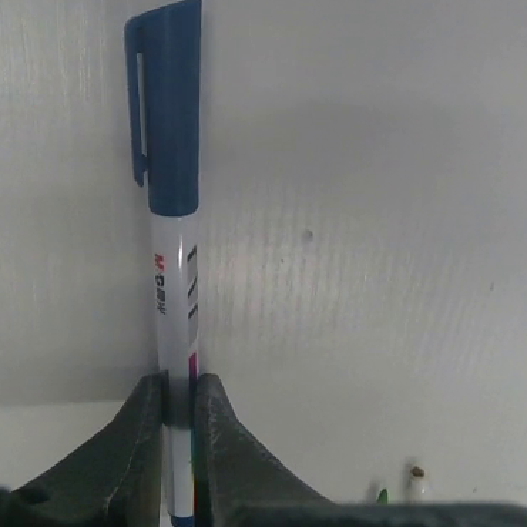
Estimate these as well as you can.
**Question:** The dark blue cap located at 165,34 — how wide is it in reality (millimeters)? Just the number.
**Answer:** 15

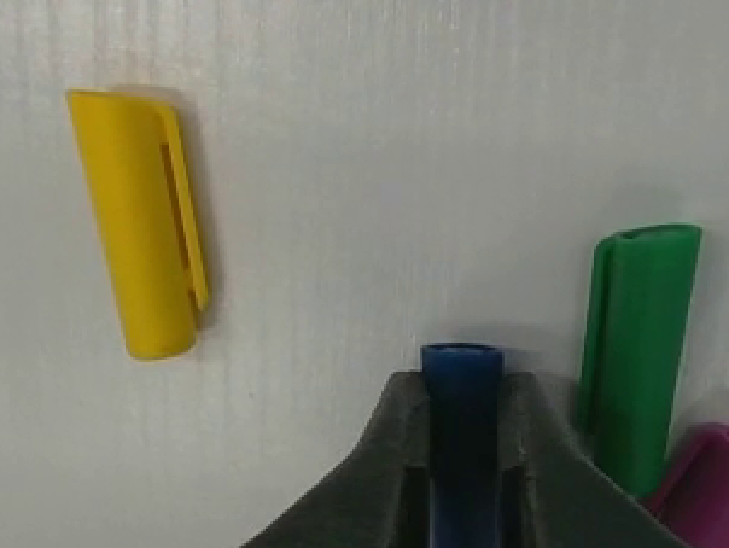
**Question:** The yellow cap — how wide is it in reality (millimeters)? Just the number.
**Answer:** 14

